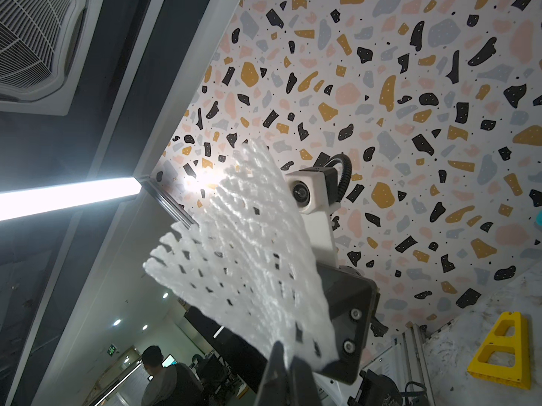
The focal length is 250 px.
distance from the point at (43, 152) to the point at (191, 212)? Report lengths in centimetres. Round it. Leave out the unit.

172

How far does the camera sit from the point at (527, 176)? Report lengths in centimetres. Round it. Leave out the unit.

52

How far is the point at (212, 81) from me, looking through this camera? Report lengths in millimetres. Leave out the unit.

802

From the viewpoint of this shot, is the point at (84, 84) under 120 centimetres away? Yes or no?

No

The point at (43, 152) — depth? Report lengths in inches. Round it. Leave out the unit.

76

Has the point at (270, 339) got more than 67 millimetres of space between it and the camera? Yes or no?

Yes

